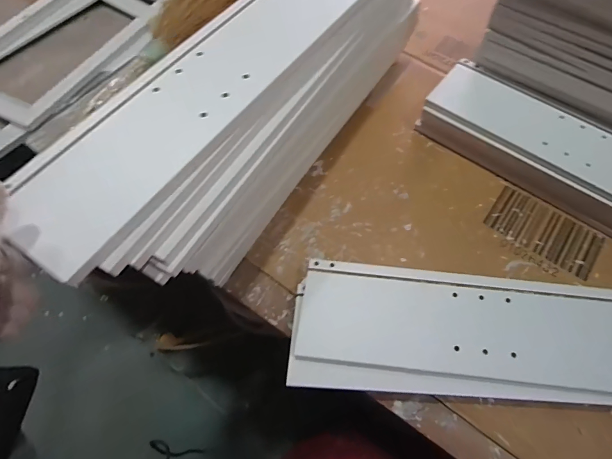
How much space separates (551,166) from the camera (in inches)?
19.04

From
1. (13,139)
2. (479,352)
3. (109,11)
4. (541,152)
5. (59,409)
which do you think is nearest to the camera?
(479,352)

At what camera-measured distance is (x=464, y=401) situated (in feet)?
1.342

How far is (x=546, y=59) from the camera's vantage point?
50.0 centimetres

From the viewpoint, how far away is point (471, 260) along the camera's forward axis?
18.67 inches

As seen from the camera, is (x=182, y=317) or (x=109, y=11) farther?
(x=182, y=317)

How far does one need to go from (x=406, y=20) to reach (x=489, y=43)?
0.143m

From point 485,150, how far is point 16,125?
2.495 feet

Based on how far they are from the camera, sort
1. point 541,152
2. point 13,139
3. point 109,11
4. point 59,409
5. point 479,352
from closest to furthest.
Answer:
point 479,352, point 541,152, point 13,139, point 109,11, point 59,409

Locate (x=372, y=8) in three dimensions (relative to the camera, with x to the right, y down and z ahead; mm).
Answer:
(91, -297, 483)

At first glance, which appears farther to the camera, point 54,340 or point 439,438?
point 54,340

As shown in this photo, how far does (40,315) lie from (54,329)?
0.065 metres

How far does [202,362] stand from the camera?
3.884 feet

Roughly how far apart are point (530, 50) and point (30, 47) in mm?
890

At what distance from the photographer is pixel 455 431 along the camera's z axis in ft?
1.310

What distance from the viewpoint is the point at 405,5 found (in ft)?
1.850

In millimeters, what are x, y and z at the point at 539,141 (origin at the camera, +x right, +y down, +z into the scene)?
(337, -126, 492)

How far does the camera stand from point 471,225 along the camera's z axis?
50.2cm

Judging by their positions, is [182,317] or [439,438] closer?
[439,438]

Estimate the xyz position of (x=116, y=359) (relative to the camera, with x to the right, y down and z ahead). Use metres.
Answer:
(-0.598, 0.417, 1.242)

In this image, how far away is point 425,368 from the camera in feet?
1.336

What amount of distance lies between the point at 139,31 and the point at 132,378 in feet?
3.363

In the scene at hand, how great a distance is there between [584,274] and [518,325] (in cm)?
14.7
